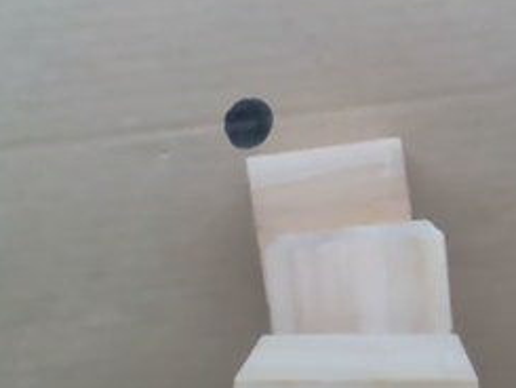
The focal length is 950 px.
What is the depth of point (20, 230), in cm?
42.3
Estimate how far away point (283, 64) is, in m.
0.420
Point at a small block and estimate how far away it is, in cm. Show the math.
Location: (321, 188)
Edge pixels: (254, 203), (406, 181)
Size in the image = sqrt((406 - 254)^2 + (203 - 181)^2) = 154 px
True size ≈ 5.9 cm
Distance from the camera = focal length * true size / size in the image = 950 * 5.9 / 154 = 36.4 cm
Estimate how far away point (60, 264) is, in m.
0.425
